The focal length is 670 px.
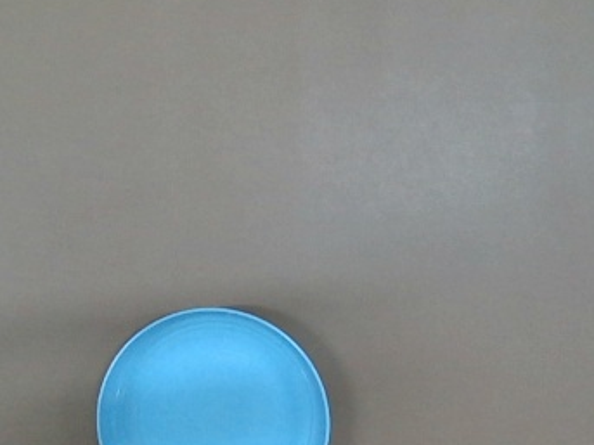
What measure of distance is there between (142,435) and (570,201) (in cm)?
41.7

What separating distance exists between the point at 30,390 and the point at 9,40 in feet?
1.006

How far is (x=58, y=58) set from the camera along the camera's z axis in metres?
0.585

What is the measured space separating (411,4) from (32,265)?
0.395 metres

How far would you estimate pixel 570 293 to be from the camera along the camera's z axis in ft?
1.851

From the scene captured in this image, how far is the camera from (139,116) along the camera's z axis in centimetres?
58.2

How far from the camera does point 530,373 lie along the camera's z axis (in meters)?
0.566

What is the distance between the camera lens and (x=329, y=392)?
57.4 cm

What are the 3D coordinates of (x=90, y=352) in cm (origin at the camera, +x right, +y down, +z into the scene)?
(-18.2, 11.5, 58.4)

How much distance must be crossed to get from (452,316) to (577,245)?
12.0 centimetres

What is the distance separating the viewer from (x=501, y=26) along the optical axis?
568 millimetres

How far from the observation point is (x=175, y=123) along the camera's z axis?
1.904 feet

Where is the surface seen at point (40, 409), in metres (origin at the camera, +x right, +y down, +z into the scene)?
(-0.229, 0.167, 0.586)

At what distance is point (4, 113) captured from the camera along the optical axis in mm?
587

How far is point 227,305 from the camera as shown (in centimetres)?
57.8

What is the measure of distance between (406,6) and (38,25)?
0.313 metres

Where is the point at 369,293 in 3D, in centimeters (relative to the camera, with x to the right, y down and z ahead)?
(6.2, 6.1, 57.2)

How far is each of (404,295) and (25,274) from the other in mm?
332
